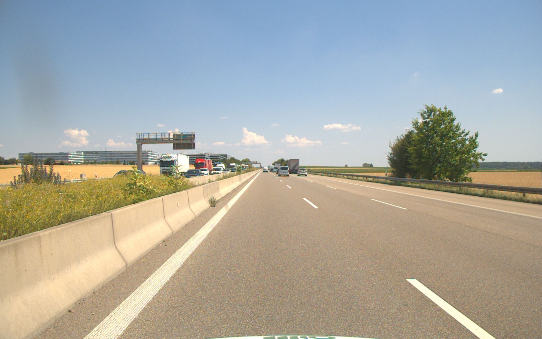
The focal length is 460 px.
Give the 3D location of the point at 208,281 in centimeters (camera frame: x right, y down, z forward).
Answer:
(-92, 150, 626)

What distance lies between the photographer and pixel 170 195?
37.7ft

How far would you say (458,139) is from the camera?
147ft

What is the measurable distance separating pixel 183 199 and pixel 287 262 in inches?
238

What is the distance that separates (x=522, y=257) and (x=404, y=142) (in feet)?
157

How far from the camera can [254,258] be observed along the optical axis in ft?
25.3

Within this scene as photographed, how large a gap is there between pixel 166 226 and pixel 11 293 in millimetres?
5977

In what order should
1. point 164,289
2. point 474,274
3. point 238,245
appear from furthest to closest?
point 238,245 > point 474,274 > point 164,289

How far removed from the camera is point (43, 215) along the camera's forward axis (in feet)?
16.4

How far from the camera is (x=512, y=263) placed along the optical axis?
24.9 feet

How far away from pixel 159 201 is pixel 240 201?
11.0 metres

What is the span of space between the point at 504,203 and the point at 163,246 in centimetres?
1851

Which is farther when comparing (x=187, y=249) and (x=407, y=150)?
(x=407, y=150)

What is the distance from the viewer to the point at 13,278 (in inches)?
161

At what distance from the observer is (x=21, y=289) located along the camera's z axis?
13.7 ft

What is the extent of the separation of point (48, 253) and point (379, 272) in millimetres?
4488

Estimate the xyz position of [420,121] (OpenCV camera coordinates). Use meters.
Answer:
(14.70, -4.40, 46.14)

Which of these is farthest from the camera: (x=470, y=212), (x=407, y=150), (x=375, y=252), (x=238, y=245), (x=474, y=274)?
(x=407, y=150)

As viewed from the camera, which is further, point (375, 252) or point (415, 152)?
point (415, 152)

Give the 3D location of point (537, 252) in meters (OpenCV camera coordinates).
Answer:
(4.98, 1.56, 8.66)

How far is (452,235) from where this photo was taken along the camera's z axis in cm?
1081

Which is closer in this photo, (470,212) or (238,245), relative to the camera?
(238,245)

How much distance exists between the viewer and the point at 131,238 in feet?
25.1
